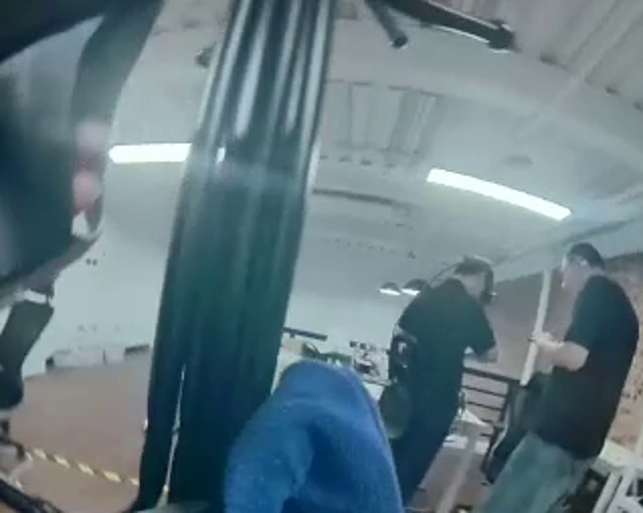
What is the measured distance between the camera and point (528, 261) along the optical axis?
12.845 ft

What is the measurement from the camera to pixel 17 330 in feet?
4.166

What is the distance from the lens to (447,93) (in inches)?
73.09

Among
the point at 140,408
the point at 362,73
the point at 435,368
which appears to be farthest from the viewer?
the point at 140,408

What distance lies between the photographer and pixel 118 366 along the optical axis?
11.080ft

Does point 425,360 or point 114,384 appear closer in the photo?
point 425,360

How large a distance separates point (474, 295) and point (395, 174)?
231.4 cm

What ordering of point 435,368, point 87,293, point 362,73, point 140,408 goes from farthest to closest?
1. point 87,293
2. point 140,408
3. point 362,73
4. point 435,368

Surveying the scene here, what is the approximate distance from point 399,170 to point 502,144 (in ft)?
3.892

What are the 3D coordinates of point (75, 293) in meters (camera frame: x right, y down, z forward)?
(-3.043, 0.291, 3.088)

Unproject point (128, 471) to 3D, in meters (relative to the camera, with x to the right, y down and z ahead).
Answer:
(-1.201, 1.308, 1.339)

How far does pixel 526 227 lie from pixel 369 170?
1.985 metres

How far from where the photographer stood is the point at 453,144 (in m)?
2.858

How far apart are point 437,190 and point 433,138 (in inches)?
30.24

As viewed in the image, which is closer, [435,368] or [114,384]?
[435,368]

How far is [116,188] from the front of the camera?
3.587 m

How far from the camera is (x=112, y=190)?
353.7 centimetres

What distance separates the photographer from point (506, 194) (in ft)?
7.645

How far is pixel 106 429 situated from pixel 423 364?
237.0cm

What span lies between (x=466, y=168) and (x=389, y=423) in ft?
8.909

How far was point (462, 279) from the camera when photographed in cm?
159.3

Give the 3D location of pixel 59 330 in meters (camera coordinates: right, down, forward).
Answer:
(-3.147, 0.705, 2.803)

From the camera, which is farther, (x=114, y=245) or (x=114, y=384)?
(x=114, y=245)
